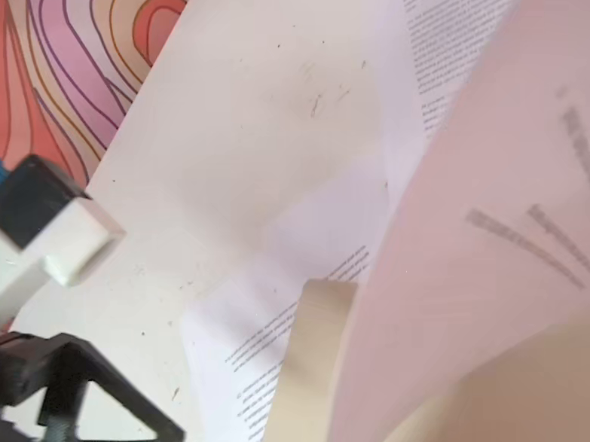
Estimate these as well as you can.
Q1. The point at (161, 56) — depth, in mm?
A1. about 664 millimeters

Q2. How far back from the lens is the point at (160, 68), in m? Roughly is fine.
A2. about 0.65 meters

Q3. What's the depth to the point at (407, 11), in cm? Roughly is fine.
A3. about 43 centimeters

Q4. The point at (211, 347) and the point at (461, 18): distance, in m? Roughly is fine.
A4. about 0.31 meters

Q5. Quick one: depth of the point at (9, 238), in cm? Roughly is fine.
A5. about 21 centimeters

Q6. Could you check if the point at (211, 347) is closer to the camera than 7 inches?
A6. nope

